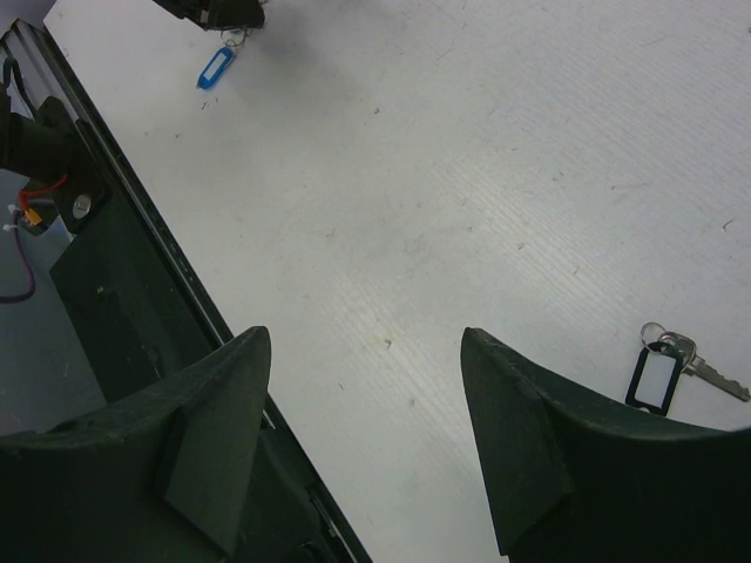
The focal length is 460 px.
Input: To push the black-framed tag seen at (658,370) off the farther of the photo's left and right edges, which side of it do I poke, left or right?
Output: right
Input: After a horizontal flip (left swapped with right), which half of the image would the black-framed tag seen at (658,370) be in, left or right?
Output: left
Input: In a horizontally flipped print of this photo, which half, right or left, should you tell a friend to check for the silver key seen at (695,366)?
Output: left
